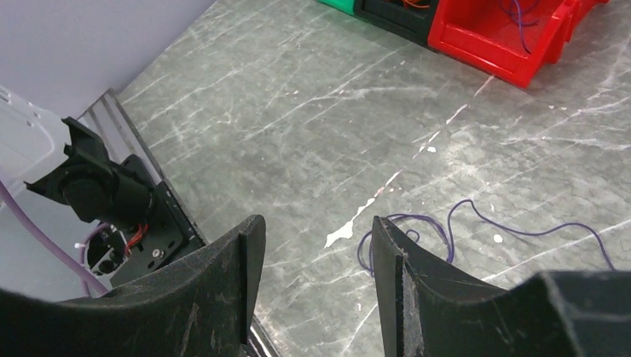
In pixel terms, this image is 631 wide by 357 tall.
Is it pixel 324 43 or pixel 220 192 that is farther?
pixel 324 43

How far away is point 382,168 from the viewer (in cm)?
40.0

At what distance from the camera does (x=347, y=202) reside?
0.399m

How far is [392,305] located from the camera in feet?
0.316

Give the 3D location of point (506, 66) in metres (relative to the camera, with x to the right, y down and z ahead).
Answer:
(0.187, -0.109, 0.352)

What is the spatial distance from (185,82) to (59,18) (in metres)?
0.202

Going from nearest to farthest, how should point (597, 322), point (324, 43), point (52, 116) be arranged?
point (597, 322), point (52, 116), point (324, 43)

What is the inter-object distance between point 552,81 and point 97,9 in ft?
2.146

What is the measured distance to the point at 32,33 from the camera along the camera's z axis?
0.568 meters

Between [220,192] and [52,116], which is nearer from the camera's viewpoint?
[52,116]

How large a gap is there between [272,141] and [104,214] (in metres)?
0.213

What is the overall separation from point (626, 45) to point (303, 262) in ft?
1.276

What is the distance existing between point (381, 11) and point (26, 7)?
50.7 cm

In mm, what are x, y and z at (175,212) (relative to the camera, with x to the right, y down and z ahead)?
(-181, 44, 487)

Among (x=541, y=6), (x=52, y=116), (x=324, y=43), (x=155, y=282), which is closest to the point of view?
(x=155, y=282)

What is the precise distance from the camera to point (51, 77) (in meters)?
0.619

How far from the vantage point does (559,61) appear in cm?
36.8

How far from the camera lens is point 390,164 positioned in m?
0.396

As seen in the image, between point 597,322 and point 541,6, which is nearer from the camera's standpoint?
point 597,322

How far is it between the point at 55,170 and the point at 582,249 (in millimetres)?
492

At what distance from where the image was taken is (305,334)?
1.177 feet

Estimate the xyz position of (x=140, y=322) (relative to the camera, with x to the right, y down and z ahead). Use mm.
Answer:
(-25, 21, 54)

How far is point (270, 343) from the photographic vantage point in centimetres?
36.9
